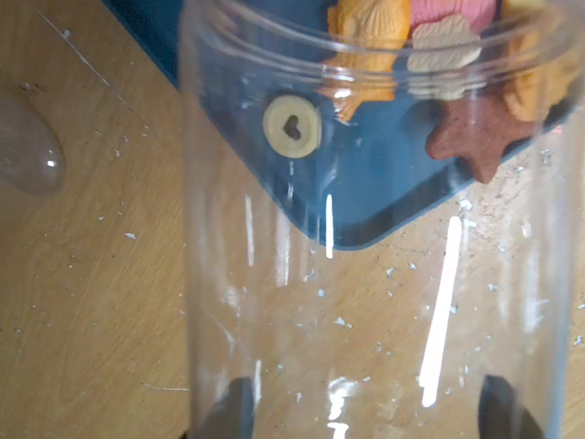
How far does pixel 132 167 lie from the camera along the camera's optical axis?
0.227 m

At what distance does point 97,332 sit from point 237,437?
0.255m

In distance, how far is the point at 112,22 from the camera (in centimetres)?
19.1

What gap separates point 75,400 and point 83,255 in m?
0.163

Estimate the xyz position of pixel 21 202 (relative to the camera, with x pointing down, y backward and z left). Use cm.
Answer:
(-1.2, -26.6, 17.0)

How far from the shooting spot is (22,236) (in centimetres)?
28.1

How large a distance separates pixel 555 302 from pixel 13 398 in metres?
0.461

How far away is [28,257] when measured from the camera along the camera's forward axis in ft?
0.953

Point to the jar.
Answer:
(388, 235)

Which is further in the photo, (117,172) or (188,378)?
(188,378)

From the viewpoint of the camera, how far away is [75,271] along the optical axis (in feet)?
0.931

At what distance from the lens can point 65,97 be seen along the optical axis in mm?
219

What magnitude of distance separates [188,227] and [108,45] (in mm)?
97

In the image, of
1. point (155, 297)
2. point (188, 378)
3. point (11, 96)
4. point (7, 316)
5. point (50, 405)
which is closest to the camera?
point (11, 96)

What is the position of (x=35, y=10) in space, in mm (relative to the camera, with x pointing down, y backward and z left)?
(-98, -199, 125)

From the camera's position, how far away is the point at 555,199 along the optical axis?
15.0 cm

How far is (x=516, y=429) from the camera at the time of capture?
71 millimetres

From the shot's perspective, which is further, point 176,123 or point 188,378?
point 188,378
